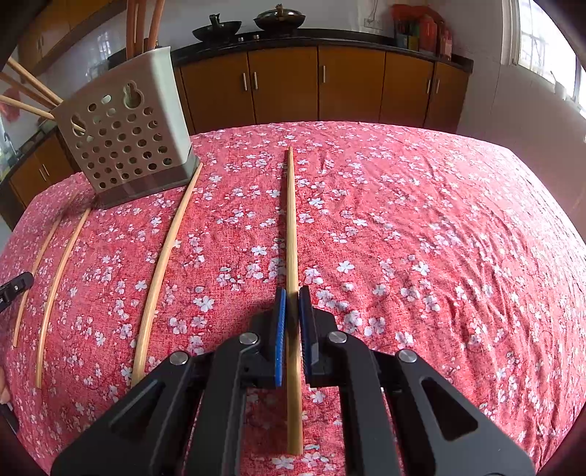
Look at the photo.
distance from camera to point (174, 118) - 17.0 cm
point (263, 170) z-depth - 22.3 cm
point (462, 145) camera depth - 28.5 cm
